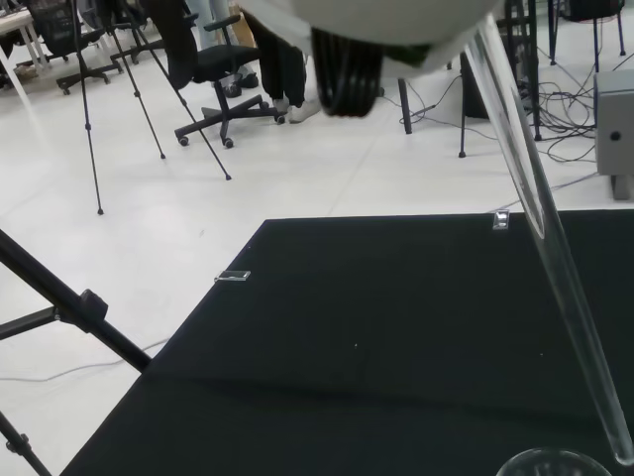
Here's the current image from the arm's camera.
Query: What's the camera depth reading for the spot at column 315, row 175? Answer in feet.
Result: 9.4
Query: In this image, is the spot at column 69, row 349 over 5.1 ft away from the camera? Write 1 for yes and 0 for no.
Result: 1
Query: Give me the depth of the spot at column 497, row 148. Answer in feet.
Result: 8.9
Query: At what distance from the camera does the spot at column 81, row 196 appear? Answer in feet.
Result: 10.8
Query: Give me the depth of the spot at column 280, row 242. Answer in feet.
Result: 2.8
